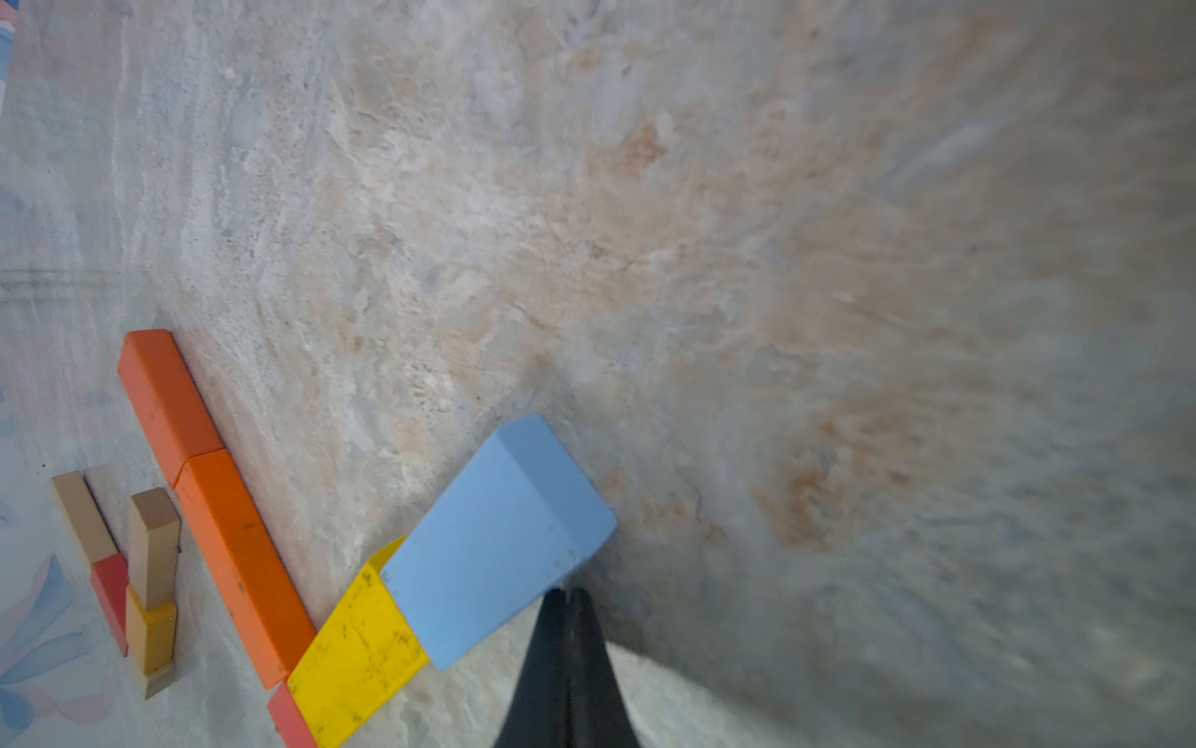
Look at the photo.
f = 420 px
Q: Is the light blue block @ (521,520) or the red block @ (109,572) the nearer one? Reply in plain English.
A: The nearer one is the light blue block.
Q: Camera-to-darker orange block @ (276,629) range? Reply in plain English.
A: It's 15.8 cm away.
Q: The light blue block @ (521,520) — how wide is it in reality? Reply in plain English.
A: Approximately 2.8 cm.
